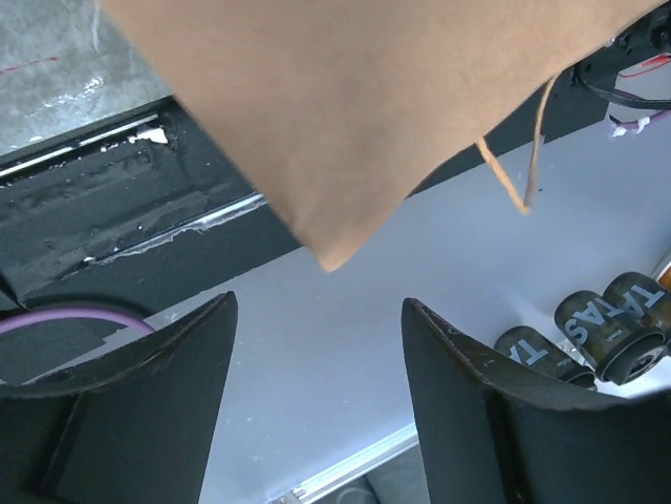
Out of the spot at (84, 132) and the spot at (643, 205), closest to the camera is the spot at (84, 132).
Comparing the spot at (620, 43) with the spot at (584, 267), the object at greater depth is the spot at (584, 267).
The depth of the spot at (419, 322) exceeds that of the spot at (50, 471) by 2.4 inches.
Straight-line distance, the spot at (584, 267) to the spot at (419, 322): 18.9 inches.
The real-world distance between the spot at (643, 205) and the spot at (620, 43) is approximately 9.7 inches.
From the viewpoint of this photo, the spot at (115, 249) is 9.9 inches away.
